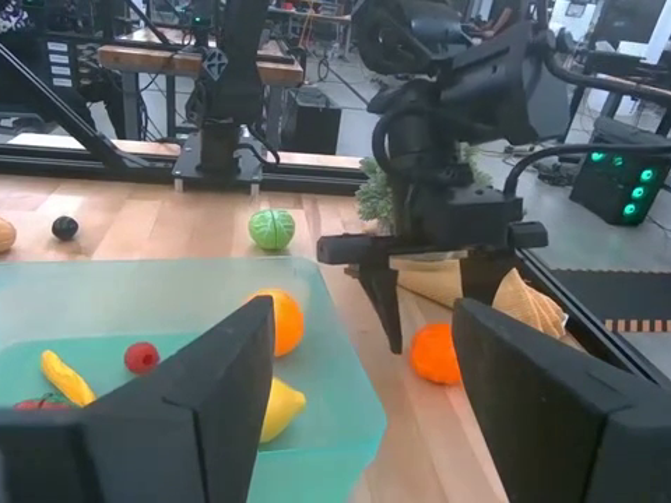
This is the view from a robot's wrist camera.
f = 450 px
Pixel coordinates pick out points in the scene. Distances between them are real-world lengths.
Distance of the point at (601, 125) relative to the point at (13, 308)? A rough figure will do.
Around 3805mm.

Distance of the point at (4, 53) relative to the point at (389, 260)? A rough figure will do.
Around 541mm.

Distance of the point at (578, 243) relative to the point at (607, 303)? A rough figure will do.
Around 677mm.

